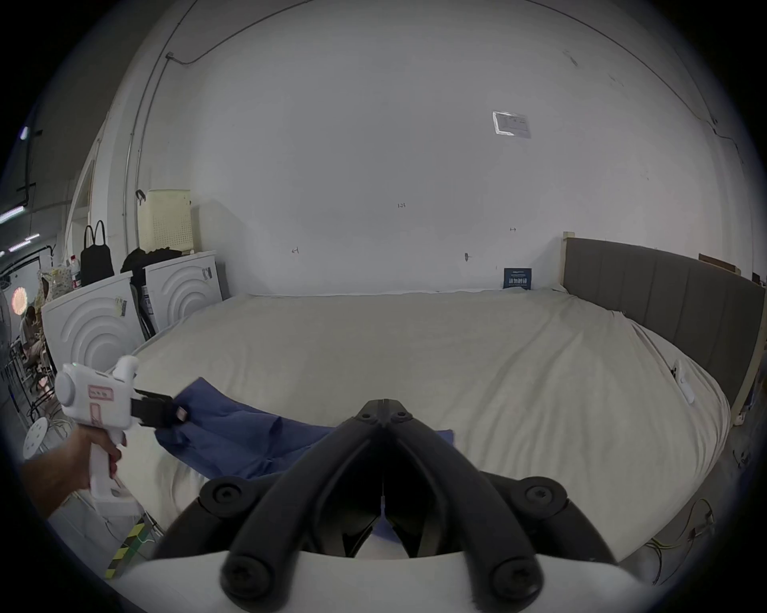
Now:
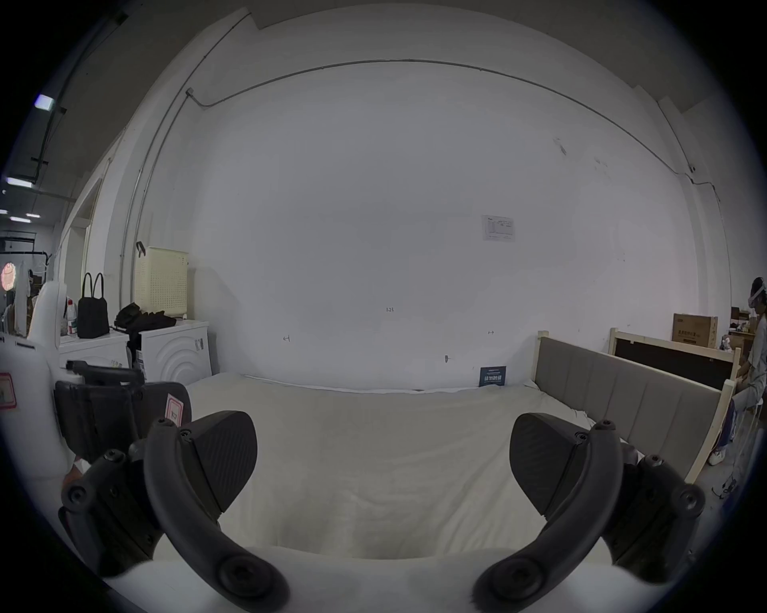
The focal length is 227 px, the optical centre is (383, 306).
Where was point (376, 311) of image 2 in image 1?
[387, 208]
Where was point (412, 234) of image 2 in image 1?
[419, 128]
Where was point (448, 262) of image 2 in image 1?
[460, 154]
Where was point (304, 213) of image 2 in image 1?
[303, 125]
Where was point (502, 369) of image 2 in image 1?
[527, 271]
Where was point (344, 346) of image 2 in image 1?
[355, 249]
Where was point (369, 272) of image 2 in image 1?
[376, 169]
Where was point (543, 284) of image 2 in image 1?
[565, 184]
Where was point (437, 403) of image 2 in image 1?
[459, 299]
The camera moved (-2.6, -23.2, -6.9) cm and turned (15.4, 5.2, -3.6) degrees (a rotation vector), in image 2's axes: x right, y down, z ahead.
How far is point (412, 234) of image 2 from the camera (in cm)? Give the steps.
In image 1: (419, 128)
Lens distortion: too large to triangulate
Estimated depth: about 128.3 cm
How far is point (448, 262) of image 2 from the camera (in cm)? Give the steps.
In image 1: (460, 154)
Lens distortion: too large to triangulate
Estimated depth: about 127.8 cm
